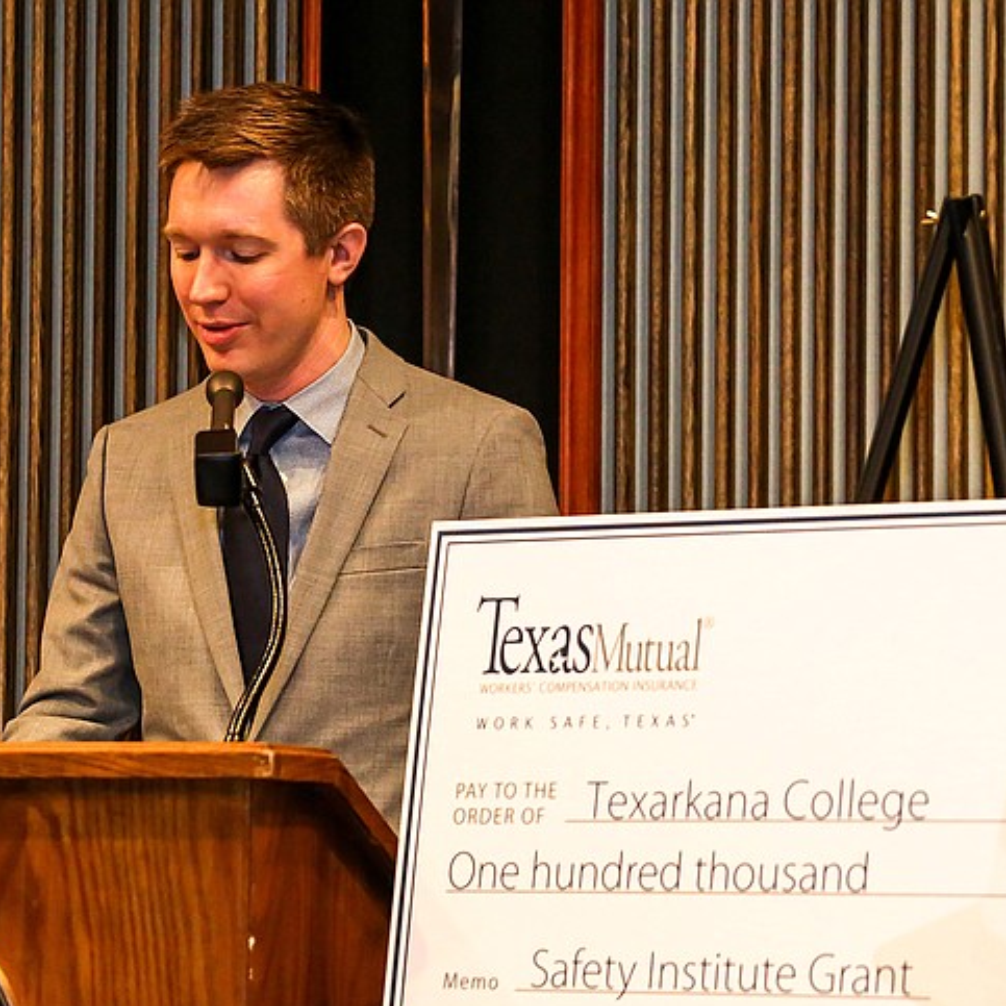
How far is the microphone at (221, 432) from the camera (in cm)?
409.0
